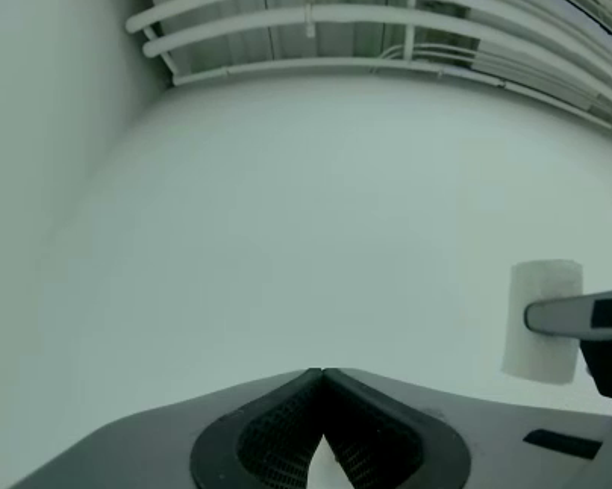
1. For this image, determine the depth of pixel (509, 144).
about 28.4 inches
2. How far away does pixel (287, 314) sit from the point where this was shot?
about 16.8 inches
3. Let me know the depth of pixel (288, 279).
about 18.3 inches
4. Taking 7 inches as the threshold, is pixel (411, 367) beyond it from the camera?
yes
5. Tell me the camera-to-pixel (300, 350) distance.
about 15.2 inches
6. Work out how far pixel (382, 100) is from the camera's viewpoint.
about 35.3 inches
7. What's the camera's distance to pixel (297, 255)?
about 19.5 inches
